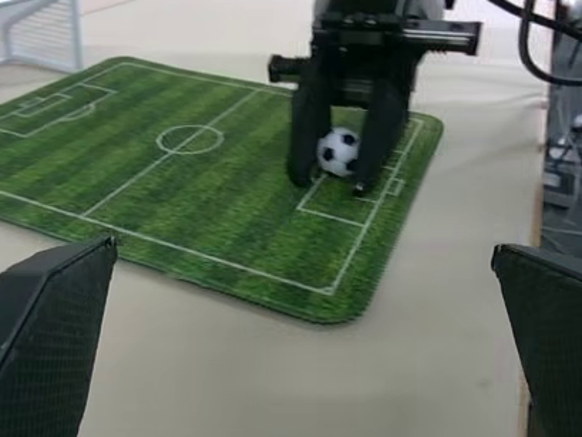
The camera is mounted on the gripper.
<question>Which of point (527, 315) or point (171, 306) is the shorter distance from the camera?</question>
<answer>point (527, 315)</answer>
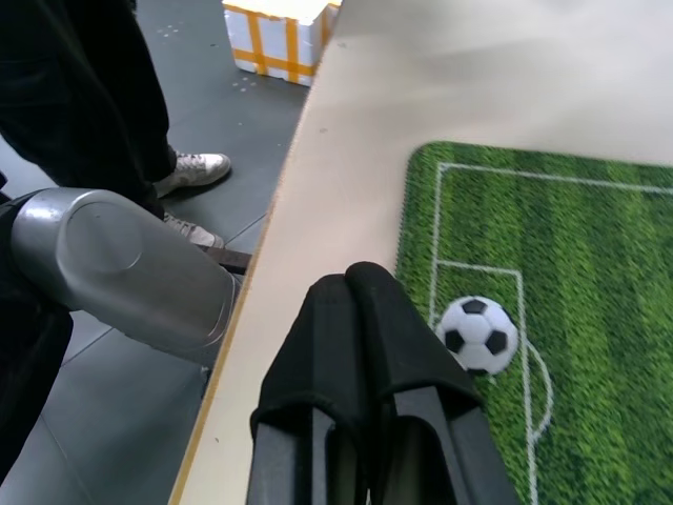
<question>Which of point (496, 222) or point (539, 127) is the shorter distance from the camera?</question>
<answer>point (496, 222)</answer>
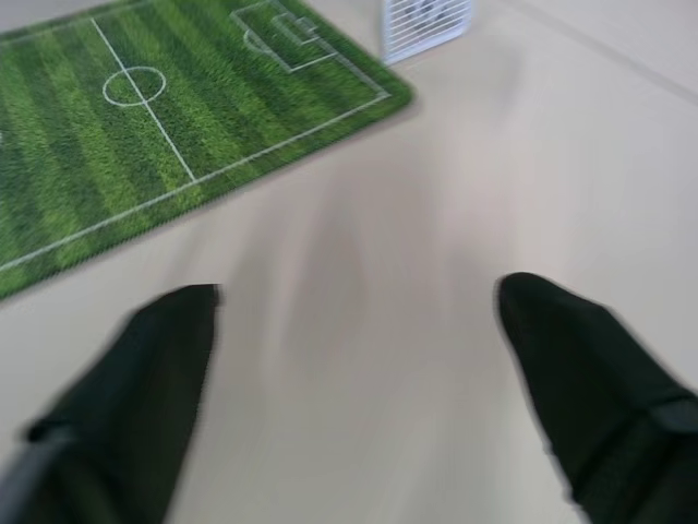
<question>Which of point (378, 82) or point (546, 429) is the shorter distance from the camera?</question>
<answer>point (546, 429)</answer>
